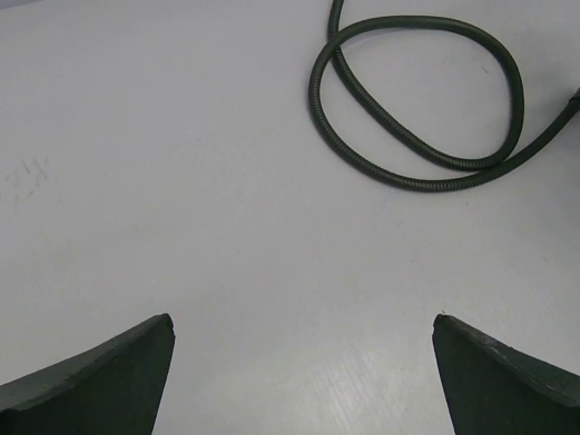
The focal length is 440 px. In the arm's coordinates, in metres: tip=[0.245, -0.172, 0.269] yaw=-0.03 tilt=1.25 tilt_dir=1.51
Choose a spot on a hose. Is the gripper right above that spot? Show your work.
Hose: at (489, 167)
Going straight down, the gripper lands at: (279, 396)
Offset right in the image ≈ 0.230 m
Offset up in the image ≈ 0.250 m
Image right, in the arm's axes = (cos(yaw), sin(yaw)) = (cos(-0.03), sin(-0.03)) = (1.000, -0.030)
Image up, in the arm's axes = (-sin(yaw), cos(yaw)) = (0.030, 1.000)
Move = offset right · image right + offset up · image up = 0.230 · (1.000, -0.030) + 0.250 · (0.030, 1.000) = (0.238, 0.243) m
Target = tip + move = (0.245, -0.172) + (0.238, 0.243) = (0.483, 0.071) m
Distance to move = √(0.238² + 0.243²) = 0.340 m
Lined up (within 0.02 m)? 0.340 ≥ 0.02, so no
